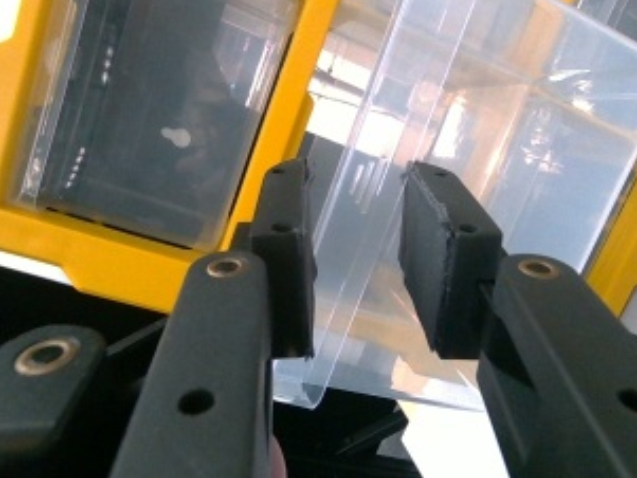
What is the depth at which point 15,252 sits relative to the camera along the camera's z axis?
0.571 ft

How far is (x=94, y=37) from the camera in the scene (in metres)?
0.174

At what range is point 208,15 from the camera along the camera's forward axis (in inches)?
7.23

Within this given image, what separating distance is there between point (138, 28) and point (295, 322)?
150mm

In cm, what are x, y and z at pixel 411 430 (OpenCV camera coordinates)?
(8.1, 16.6, 39.4)

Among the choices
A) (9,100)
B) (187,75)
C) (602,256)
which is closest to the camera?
(9,100)

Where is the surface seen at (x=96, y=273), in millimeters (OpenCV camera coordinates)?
(-87, 14, 181)

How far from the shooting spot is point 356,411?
1.337 m

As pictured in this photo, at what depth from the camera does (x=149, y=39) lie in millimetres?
181

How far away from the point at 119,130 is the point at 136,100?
0.014 meters

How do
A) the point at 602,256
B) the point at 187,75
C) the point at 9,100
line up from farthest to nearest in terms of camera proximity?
the point at 602,256 > the point at 187,75 > the point at 9,100

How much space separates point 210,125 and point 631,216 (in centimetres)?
21.2

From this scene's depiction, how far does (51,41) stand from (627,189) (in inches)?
10.60

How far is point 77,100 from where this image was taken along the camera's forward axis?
17.8 cm

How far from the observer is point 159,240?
7.86 inches

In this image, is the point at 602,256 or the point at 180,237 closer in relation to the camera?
the point at 180,237

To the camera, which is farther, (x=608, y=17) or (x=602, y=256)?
(x=602, y=256)

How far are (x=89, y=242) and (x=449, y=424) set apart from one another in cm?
29.3

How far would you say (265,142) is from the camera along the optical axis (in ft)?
0.618

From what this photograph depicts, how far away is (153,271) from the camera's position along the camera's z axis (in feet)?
0.608

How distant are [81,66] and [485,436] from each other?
1.037 feet

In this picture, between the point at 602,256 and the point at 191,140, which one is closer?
the point at 191,140

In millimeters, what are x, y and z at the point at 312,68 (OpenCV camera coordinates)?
(-2, -68, 184)
